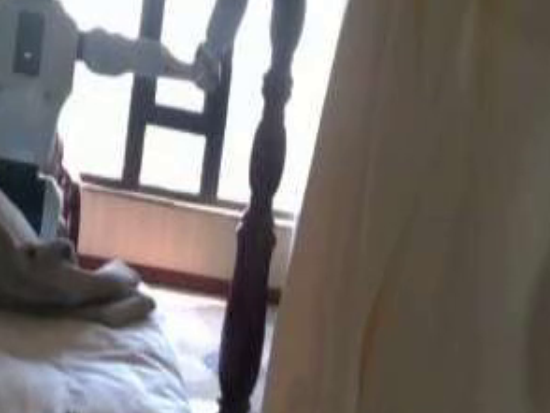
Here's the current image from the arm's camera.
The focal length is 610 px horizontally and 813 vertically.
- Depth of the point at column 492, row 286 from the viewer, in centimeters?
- about 44.2 cm
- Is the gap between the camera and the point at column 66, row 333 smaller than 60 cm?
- no
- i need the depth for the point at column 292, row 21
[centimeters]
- about 127.5 cm
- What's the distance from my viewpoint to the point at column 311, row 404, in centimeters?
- about 60.6 cm
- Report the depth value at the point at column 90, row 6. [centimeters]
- about 433.7 cm
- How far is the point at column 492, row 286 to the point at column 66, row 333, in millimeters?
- about 979 mm
